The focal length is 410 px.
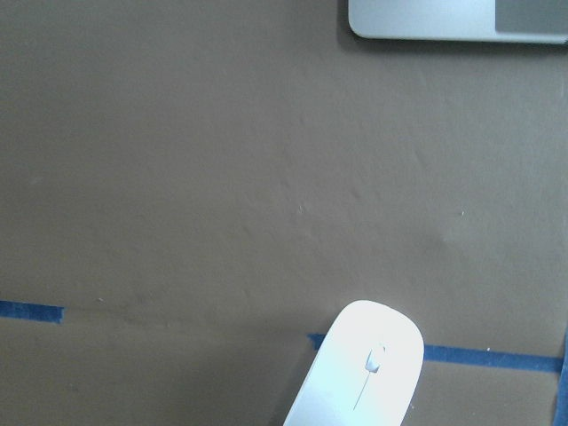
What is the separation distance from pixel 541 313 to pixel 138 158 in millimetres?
259

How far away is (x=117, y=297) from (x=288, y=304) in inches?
3.97

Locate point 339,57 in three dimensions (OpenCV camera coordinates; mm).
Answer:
(32, -93, 242)

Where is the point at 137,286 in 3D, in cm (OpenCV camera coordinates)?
(-8.7, 4.2, 24.3)

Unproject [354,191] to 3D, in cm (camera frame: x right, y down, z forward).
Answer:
(4.2, -1.4, 24.5)

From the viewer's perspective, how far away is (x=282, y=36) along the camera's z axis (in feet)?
0.789

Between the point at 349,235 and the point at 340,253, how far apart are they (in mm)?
12

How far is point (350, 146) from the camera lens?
244 mm

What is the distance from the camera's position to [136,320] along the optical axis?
24.3 centimetres

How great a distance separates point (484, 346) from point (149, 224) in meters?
0.213

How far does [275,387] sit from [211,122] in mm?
162

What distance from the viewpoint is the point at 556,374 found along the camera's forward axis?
0.251 metres

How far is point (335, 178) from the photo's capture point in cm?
24.4

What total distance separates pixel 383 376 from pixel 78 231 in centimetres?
19.1

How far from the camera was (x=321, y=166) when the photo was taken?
0.244m

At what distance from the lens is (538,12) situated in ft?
0.789

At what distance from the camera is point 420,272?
0.248 m

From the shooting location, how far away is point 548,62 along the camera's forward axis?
0.808ft
